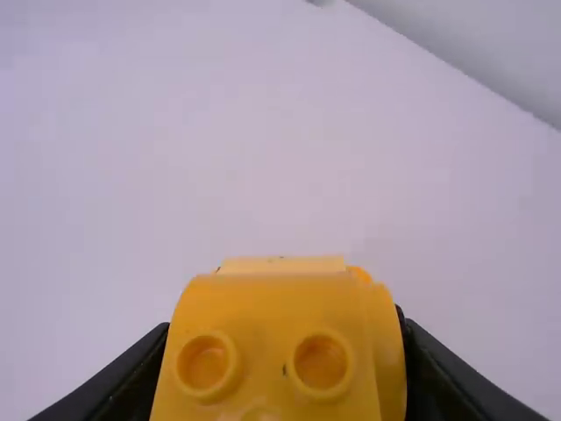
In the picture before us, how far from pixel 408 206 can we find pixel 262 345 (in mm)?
184

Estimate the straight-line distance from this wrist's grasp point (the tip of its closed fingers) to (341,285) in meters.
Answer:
0.03

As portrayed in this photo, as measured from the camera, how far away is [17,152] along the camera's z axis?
21.3 cm

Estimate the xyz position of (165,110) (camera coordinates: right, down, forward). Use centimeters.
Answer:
(-8.2, -7.4, 24.1)

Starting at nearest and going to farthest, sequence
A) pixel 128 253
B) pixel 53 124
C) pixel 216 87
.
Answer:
pixel 128 253, pixel 53 124, pixel 216 87

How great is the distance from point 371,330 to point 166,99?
225 mm

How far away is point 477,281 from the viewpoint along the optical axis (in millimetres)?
207

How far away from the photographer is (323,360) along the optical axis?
6.6cm

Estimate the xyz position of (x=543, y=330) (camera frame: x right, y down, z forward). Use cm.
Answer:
(15.2, 6.7, 19.8)

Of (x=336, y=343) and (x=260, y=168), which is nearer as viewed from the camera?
(x=336, y=343)

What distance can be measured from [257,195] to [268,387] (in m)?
0.16

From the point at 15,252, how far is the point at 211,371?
0.18 meters

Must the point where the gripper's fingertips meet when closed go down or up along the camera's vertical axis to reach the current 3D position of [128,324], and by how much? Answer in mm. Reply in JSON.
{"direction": "down", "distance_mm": 21}

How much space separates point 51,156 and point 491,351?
285 mm

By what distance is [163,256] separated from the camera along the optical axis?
0.634ft

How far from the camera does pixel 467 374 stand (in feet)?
0.20

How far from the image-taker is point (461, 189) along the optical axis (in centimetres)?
23.8

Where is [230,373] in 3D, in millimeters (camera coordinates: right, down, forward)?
(-9, 29, 62)

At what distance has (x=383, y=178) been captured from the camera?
23.5 centimetres

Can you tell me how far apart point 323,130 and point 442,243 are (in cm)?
11.1

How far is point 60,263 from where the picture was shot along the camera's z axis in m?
0.18

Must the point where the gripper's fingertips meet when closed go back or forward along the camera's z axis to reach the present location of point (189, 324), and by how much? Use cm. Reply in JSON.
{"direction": "back", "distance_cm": 2.4}

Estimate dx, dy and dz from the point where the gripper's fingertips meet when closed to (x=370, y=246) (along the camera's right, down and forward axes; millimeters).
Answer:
(53, -15, 115)

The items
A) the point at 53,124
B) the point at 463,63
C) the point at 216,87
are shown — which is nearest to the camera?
the point at 53,124

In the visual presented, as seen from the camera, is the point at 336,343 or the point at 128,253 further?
the point at 128,253

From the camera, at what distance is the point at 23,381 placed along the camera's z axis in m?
0.16
